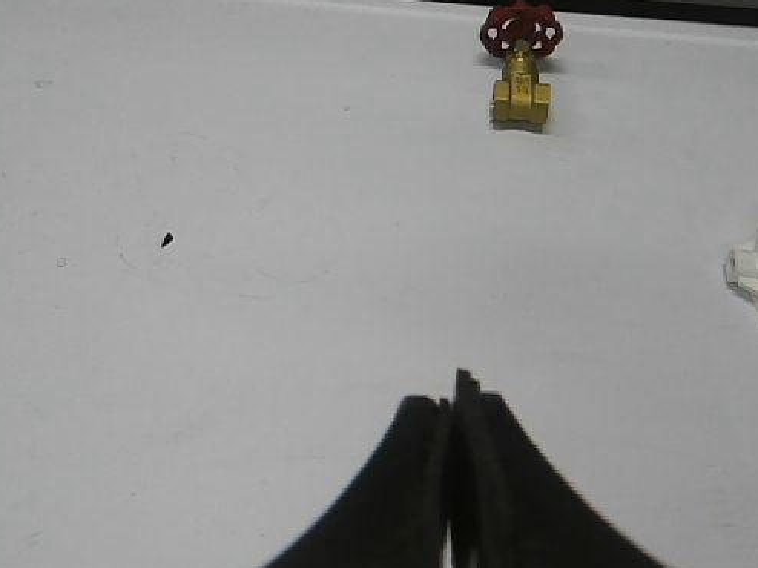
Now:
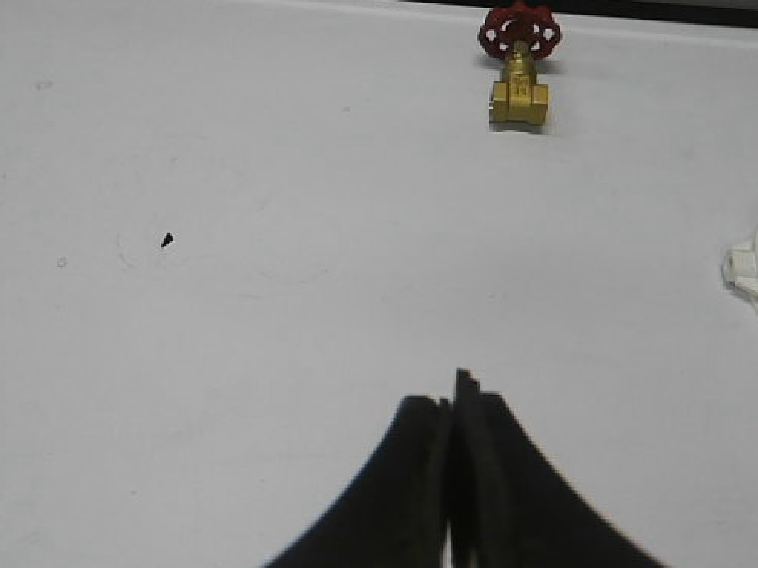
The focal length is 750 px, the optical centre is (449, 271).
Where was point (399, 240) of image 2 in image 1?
[400, 239]
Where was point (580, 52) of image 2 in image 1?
[582, 51]
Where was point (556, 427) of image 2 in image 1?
[557, 428]
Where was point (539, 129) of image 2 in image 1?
[541, 128]
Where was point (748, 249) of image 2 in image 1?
[750, 249]
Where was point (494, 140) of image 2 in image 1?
[496, 139]
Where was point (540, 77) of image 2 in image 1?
[542, 76]
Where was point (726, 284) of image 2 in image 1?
[728, 285]
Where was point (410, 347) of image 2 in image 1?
[411, 347]
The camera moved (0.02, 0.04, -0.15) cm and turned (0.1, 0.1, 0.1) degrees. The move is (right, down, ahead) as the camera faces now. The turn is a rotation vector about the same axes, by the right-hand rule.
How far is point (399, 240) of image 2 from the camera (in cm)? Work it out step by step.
Match in image 1: (400, 239)
Lens distortion: small
Without the rotation = (400, 239) rotated by (-0.1, -0.1, -0.1) degrees = (399, 240)
Shift in x = 399 − 399 = 0 px, too small to triangulate
Estimated depth ≈ 41.0 cm
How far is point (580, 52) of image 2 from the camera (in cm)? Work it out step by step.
Match in image 1: (582, 51)
Lens distortion: small
Without the rotation = (582, 51) rotated by (-0.1, -0.1, -0.1) degrees = (580, 52)
Shift in x = 580 − 580 = 0 px, too small to triangulate
Estimated depth ≈ 52.1 cm
